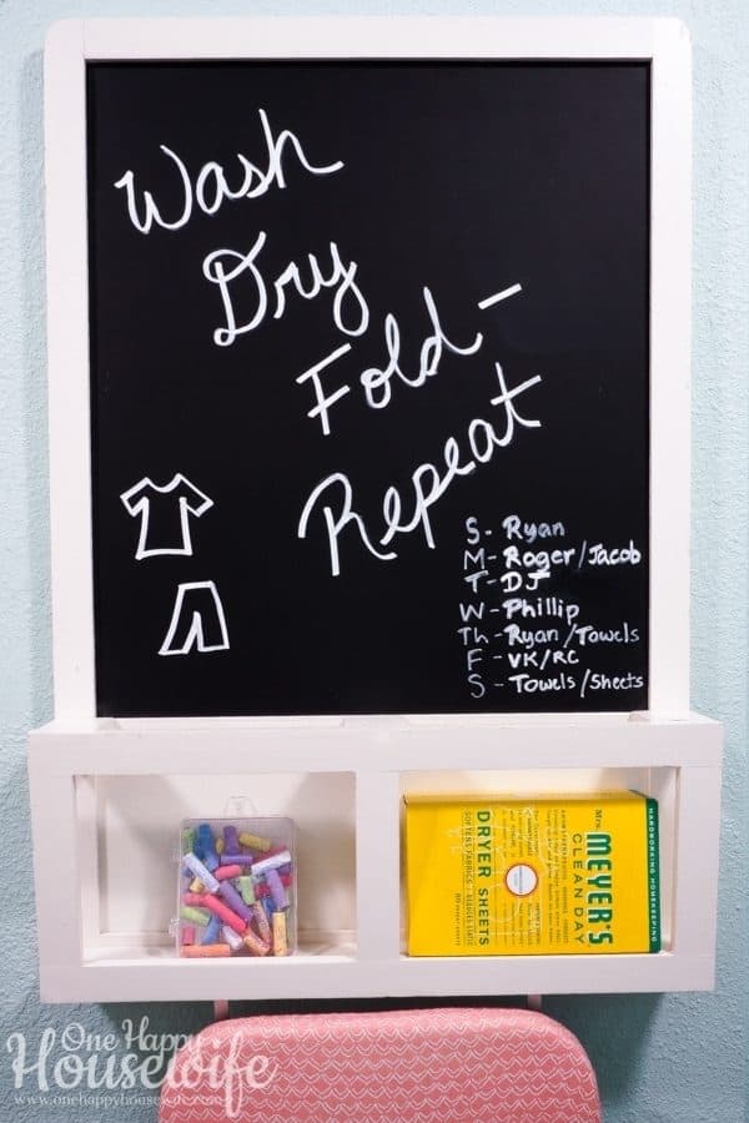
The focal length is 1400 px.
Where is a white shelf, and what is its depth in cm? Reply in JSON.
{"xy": [343, 844], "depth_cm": 107.1}
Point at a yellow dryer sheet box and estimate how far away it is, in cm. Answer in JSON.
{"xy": [532, 874], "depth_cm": 101.1}
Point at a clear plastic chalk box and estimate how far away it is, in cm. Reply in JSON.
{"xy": [236, 887], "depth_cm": 101.9}
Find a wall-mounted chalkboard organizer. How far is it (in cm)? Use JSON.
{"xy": [366, 474], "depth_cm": 103.9}
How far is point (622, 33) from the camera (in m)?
1.029
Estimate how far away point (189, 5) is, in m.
1.057
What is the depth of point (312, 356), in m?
1.037
